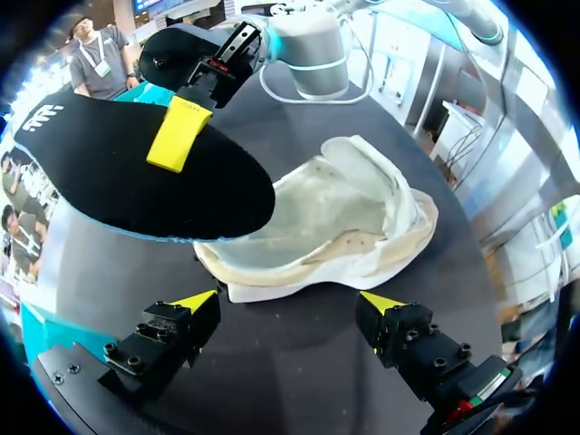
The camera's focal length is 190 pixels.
how far away is the surface at <385, 325> from the camera in this shot
A) 14.8 cm
B) 1.4 cm
C) 3.1 cm
D) 6.8 cm
D)

What's the z-distance of the surface at <368, 150> from the camera?
A) 9.5 cm
B) 5.4 cm
A)

How far back from the lens is the surface at <425, 162>?
A) 32.2 cm
B) 48.2 cm
A)

What's the z-distance of the surface at <319, 176> from the camera?
A) 4.7 cm
B) 16.4 cm
C) 2.5 cm
D) 8.8 cm
B)

Camera-to-surface at <217, 163> range?
A) 5.5 cm
B) 10.6 cm
B)

Tell me how far into the scene the surface at <248, 321> sits, measured from the camera.
A) 10.3 cm
B) 19.2 cm
C) 5.5 cm
B)

Tell me the distance from the viewpoint to the surface at <150, 166>.
A) 7.8 cm
B) 4.0 cm
A)

